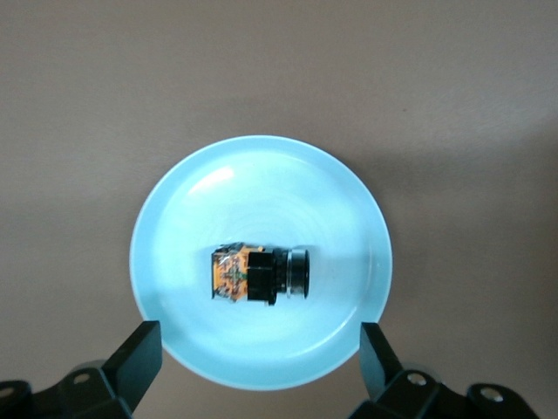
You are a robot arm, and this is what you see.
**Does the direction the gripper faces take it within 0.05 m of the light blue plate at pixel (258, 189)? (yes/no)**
No

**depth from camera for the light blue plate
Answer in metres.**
0.244

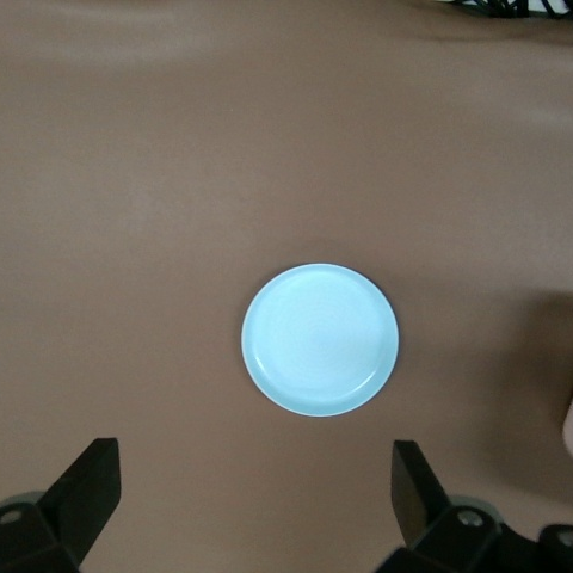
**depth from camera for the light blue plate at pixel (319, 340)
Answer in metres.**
0.566

